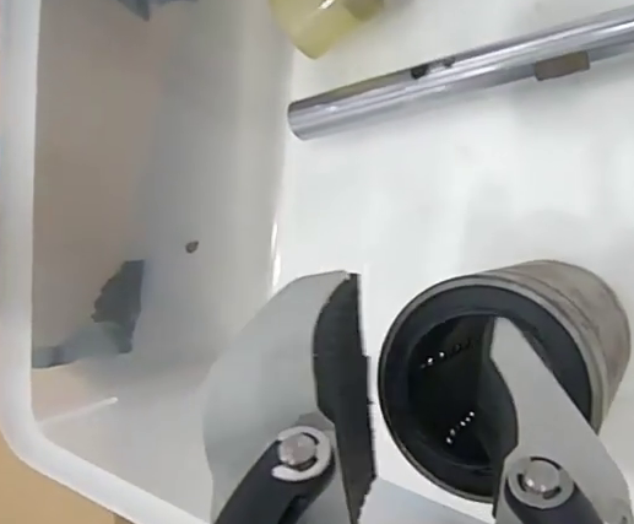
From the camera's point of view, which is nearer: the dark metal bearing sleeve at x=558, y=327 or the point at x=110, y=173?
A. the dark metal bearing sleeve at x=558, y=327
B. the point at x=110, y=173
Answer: A
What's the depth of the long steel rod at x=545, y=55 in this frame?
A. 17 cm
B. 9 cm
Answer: A
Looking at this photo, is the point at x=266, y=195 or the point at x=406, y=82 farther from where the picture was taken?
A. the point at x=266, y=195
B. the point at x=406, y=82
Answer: A
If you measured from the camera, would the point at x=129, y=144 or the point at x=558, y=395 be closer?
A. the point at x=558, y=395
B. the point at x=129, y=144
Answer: A
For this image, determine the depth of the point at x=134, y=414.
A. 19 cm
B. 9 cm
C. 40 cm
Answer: A
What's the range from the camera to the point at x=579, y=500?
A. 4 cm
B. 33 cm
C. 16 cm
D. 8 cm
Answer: D
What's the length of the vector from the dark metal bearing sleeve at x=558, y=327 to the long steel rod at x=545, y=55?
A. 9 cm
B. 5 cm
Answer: A
